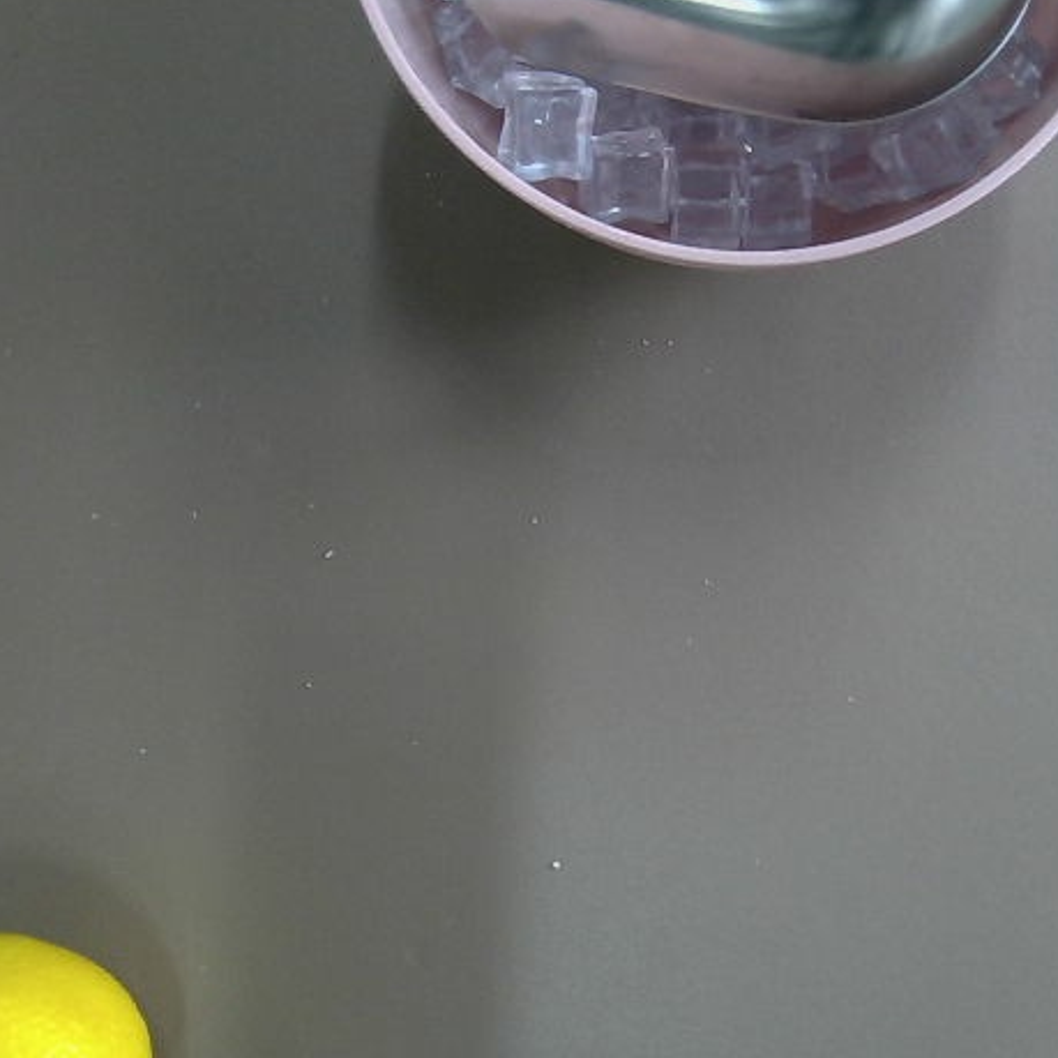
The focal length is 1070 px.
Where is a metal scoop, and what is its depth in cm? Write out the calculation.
Position in the image: (780, 33)
Opposite edges: (496, 35), (1006, 35)
Span in the image = 1006 − 496 = 510 px
Real span ≈ 12.8 cm
Distance = focal length × real span / span in the image = 1070 × 12.8 / 510 = 26.9 cm
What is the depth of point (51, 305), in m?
0.350
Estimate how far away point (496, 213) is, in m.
0.352
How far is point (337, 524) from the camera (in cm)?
35.1
